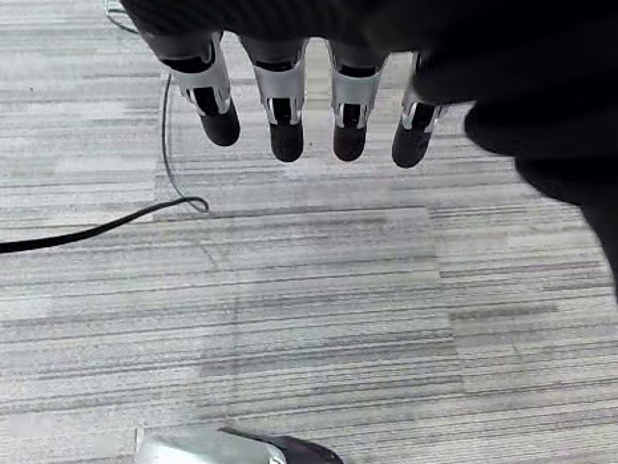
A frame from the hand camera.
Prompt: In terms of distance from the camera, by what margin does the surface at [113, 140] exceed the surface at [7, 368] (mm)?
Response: 134

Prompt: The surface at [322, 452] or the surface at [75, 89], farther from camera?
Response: surface at [75, 89]

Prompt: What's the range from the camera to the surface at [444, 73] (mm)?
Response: 63

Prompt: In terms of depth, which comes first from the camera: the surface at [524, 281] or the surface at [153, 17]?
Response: surface at [153, 17]

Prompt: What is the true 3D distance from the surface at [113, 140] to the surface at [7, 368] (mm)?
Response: 376

